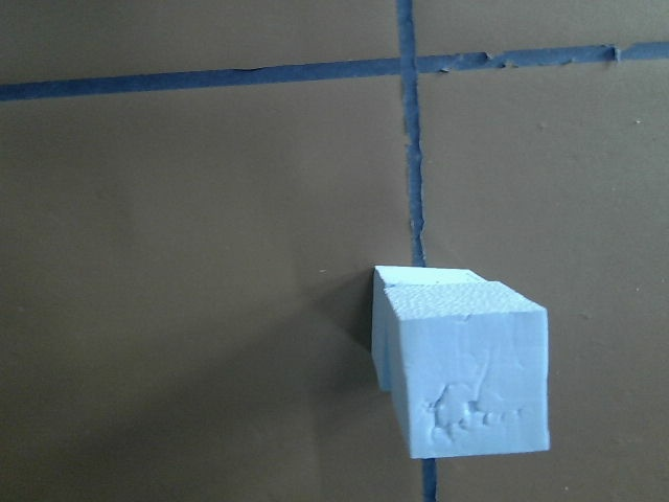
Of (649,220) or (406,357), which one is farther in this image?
(649,220)

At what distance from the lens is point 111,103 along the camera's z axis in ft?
0.972

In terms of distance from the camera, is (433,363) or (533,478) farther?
(533,478)

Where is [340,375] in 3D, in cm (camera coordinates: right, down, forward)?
(0.3, 8.1, 32.1)

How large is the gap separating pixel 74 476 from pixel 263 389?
14.4 cm

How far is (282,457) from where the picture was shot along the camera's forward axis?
1.077 feet

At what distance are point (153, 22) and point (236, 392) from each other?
0.776 ft

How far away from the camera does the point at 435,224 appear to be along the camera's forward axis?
30.8cm

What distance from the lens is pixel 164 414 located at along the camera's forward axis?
32.4 centimetres

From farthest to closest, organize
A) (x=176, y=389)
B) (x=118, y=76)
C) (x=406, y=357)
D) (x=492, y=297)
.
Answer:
(x=176, y=389), (x=118, y=76), (x=492, y=297), (x=406, y=357)

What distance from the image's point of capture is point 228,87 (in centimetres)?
29.6

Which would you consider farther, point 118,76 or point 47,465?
point 47,465

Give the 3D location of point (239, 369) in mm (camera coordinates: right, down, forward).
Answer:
(-63, 76, 320)

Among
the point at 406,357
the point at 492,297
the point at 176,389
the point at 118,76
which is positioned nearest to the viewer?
the point at 406,357

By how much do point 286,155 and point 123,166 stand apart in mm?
101

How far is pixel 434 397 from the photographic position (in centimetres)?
19.4

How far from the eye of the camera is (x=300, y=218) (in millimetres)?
307

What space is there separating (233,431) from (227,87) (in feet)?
0.729

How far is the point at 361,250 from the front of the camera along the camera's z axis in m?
0.310

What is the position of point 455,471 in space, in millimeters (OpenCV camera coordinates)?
(82, 148, 331)

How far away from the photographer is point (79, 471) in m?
0.328

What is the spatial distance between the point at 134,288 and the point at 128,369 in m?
0.055

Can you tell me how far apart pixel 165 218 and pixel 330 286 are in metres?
0.113
